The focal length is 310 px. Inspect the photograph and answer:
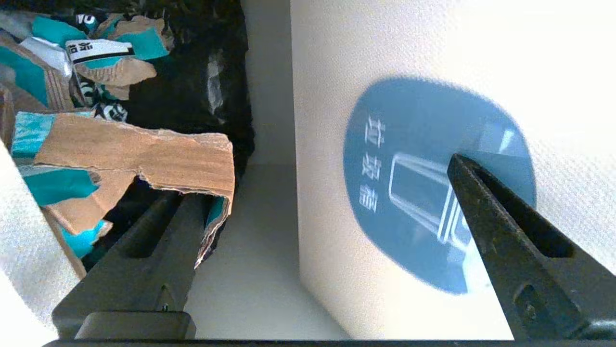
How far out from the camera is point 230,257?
0.39m

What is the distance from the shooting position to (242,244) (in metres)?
0.40

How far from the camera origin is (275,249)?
1.289 ft
